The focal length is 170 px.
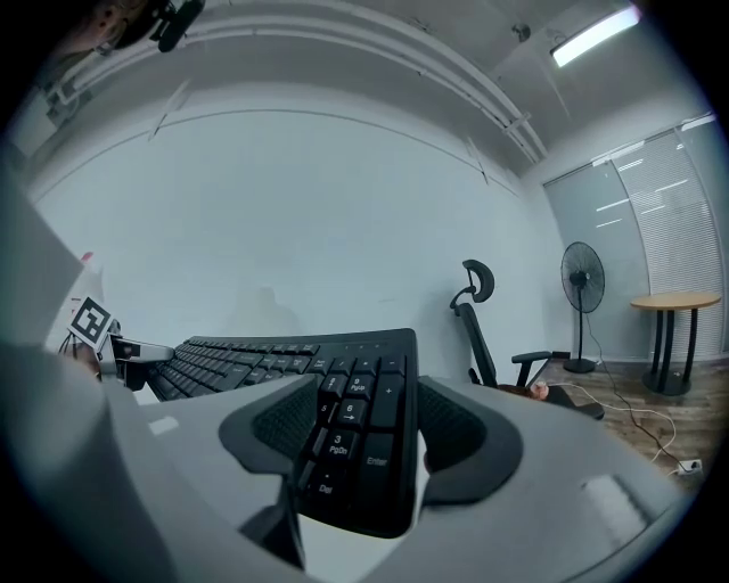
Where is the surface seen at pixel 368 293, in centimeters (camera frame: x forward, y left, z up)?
(70.5, -1.4, -1.0)

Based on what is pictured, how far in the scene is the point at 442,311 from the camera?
84.2 cm

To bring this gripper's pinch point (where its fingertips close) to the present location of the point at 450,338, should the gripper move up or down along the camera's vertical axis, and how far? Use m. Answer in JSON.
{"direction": "down", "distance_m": 0.202}

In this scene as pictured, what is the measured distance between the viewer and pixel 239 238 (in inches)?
21.56

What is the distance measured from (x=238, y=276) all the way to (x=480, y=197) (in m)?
1.72

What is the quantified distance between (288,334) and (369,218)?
0.60m

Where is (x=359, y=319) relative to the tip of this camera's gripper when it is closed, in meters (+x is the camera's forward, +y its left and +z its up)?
(0.570, 0.016, -0.061)

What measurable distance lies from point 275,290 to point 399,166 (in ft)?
3.11

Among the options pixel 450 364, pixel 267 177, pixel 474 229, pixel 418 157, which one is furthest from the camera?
pixel 474 229

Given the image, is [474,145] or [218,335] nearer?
[218,335]

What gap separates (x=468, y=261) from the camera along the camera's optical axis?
629 millimetres

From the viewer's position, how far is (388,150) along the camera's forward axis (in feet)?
2.86

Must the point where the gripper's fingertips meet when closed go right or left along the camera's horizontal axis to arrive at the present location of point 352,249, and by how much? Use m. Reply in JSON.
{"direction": "left", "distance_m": 0.045}

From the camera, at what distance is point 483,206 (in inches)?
46.41

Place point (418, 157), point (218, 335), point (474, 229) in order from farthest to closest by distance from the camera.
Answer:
1. point (474, 229)
2. point (418, 157)
3. point (218, 335)

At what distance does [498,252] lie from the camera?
1159 millimetres

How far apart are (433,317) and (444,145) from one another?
144.0 centimetres

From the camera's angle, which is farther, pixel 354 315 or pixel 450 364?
pixel 450 364

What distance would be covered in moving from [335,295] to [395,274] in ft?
0.95

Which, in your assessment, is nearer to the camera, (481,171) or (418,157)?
(418,157)

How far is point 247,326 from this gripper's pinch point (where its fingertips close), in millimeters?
584

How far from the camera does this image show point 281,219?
2.014ft

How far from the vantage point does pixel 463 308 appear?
591 mm

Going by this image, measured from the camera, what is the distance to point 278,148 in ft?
2.07

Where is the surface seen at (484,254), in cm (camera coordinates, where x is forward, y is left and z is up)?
(106.8, -85.0, 25.8)

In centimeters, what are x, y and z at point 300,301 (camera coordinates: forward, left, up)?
(60.5, 23.7, -3.8)

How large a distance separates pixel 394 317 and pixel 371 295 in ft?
0.46
